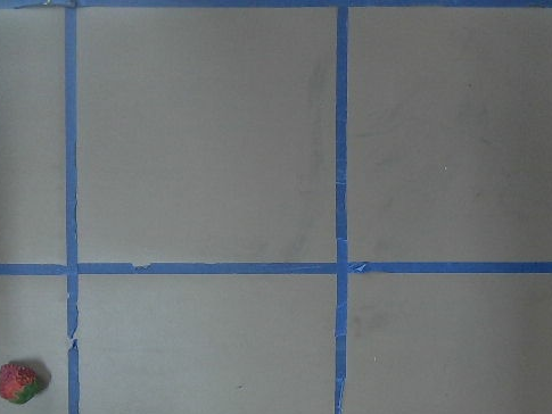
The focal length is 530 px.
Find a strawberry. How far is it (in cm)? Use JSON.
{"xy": [17, 383], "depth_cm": 45.3}
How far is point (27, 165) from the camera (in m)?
0.470
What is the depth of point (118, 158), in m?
0.471
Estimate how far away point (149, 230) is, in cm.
47.4
